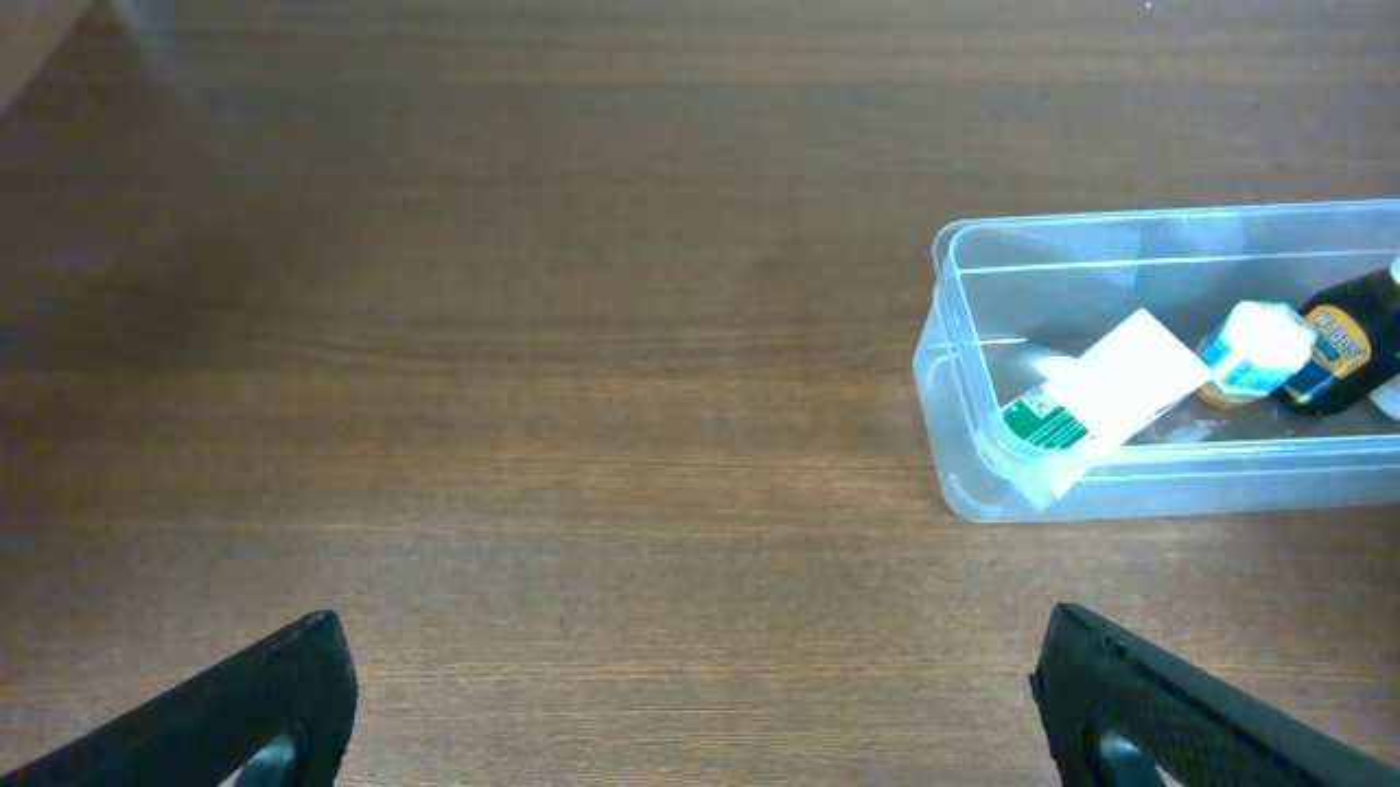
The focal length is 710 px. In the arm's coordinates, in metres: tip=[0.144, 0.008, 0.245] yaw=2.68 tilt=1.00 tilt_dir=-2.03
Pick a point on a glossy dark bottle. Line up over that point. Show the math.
Glossy dark bottle: pixel (1352, 309)
Where the gripper would land: (702, 766)
Error right in the picture ≈ 0.329 m
Error up in the picture ≈ 0.201 m
Picture right, in the arm's axes = (cos(yaw), sin(yaw)) = (cos(2.68), sin(2.68)) = (-0.895, 0.445)
Picture up, in the arm's axes = (-sin(yaw), cos(yaw)) = (-0.445, -0.895)
Move = error right × picture right + error up × picture up = 0.329 × (-0.895, 0.445) + 0.201 × (-0.445, -0.895) = (-0.384, -0.033) m
Goal = tip + move = (0.144, 0.008) + (-0.384, -0.033) = (-0.240, -0.025) m
Length of the move = √((-0.384)² + (-0.033)²) = 0.385 m
Lined up to begin with (within 0.02 m)? 0.385 ≥ 0.02, so no
